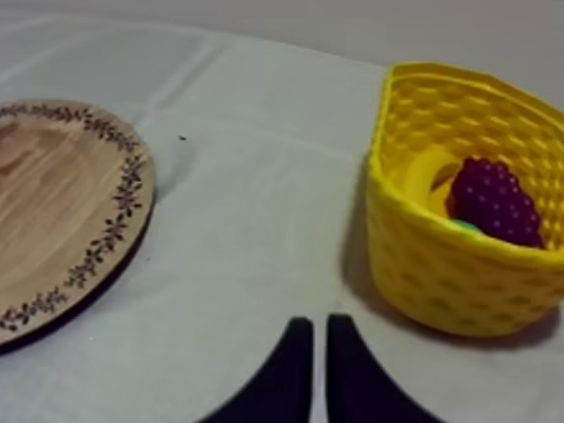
Question: Estimate how far the spot at pixel [101, 176] lies from the yellow basket at [460, 278] in the physical scene. Measure in inches. Just the number.
Answer: 11.5

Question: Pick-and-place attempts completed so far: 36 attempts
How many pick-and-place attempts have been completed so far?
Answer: 36 attempts

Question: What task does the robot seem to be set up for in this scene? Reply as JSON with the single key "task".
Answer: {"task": "moving toy fruit between a basket and a round wooden board"}

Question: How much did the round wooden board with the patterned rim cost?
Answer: The photo can't show what the board cost, so I can't tell.

Question: How far into the scene is the yellow basket at [460, 278], counting from the camera (inches)? Just the number.
Answer: 10.9

Question: Would you say the spot at pixel [117, 218] is behind the spot at pixel [558, 69], depth-wise, from the camera's view?
Answer: No

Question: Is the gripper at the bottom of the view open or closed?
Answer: Nearly closed

Question: I'd like to know which is nearer the camera: the spot at pixel [322, 66] or the spot at pixel [183, 105].
Answer: spot at pixel [183, 105]

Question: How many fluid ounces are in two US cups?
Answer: 16 fluid ounces

